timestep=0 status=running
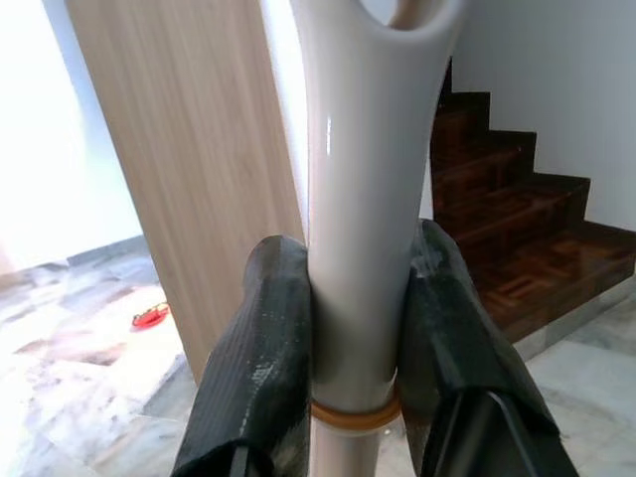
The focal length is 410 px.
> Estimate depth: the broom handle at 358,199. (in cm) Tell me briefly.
I'd say 6.6cm.
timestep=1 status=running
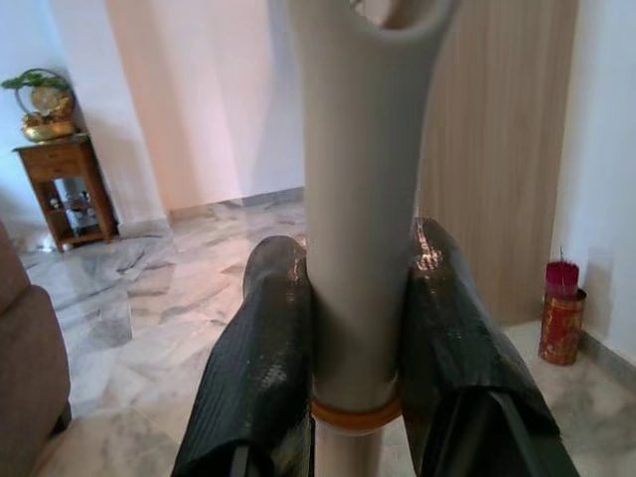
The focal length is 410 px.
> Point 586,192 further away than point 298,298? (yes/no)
yes
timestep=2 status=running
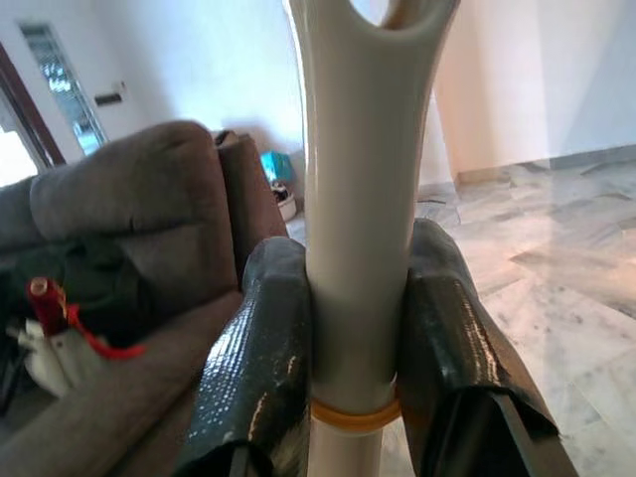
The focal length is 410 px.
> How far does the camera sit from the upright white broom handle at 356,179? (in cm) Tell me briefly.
6.6cm.
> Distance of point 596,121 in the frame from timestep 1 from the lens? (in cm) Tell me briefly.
Looks like 100.6cm.
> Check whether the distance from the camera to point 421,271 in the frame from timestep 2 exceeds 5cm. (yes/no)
yes
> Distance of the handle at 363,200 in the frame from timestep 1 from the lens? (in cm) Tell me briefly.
About 6.4cm from the camera.
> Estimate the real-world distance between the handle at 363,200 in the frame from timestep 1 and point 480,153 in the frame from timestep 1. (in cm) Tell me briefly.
Somewhere around 112.8cm.
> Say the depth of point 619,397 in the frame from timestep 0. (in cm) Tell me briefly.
Around 101.5cm.
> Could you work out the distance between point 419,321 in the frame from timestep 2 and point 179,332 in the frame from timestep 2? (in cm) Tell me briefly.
Around 79.7cm, point to point.
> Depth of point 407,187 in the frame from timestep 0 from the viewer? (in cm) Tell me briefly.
About 6.7cm.
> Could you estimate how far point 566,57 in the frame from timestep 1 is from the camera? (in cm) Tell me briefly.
Looks like 102.9cm.
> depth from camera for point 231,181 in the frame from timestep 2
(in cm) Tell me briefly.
90.8cm.
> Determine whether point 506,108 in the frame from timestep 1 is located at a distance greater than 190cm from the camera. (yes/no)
no
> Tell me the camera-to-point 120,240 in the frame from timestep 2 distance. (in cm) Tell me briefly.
Its depth is about 90.2cm.
